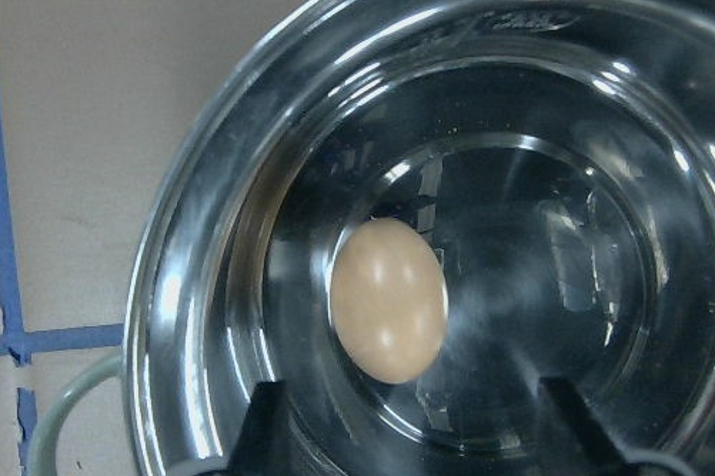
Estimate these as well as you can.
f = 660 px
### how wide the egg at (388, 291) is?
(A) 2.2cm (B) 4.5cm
(B) 4.5cm

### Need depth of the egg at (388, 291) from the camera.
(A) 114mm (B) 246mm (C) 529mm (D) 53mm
(B) 246mm

